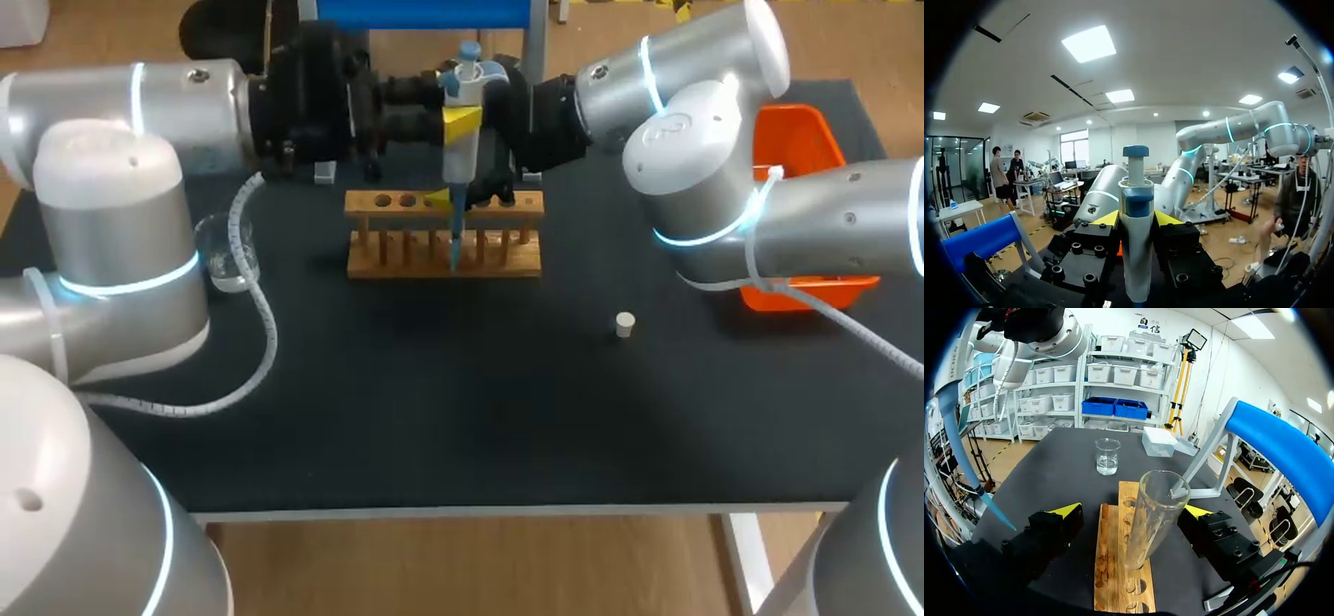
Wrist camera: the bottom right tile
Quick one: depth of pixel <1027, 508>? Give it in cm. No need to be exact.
22cm

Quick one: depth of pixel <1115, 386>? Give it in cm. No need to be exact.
146cm

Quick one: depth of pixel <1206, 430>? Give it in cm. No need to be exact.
244cm

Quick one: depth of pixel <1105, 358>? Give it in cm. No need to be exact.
158cm

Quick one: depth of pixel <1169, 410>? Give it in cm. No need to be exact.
168cm

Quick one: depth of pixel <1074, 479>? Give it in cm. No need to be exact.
33cm

